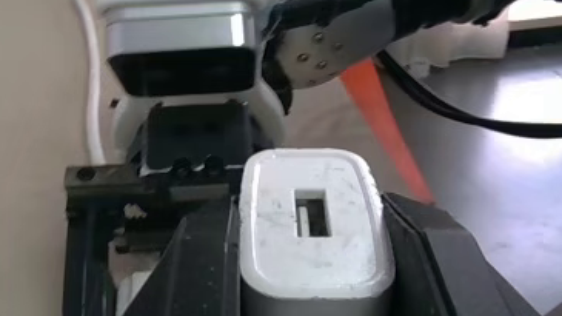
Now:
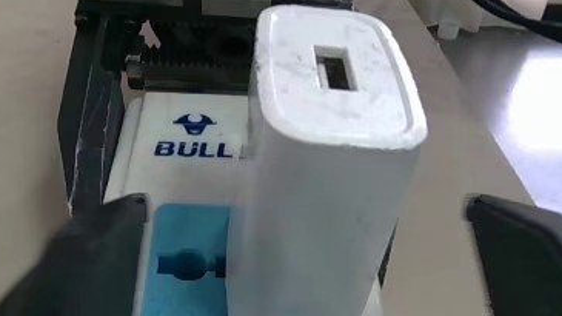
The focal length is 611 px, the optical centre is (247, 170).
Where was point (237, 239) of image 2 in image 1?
out of view
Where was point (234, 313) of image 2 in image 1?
out of view
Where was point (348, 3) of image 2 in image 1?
hidden
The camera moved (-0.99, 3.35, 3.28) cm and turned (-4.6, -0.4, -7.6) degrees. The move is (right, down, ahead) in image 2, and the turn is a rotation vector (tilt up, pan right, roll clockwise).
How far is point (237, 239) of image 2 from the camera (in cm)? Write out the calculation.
Match in image 1: out of view, so can't triangulate
Estimated depth ≈ 10.7 cm
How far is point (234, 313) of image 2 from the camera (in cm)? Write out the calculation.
Match in image 1: out of view, so can't triangulate
Estimated depth ≈ 11.1 cm
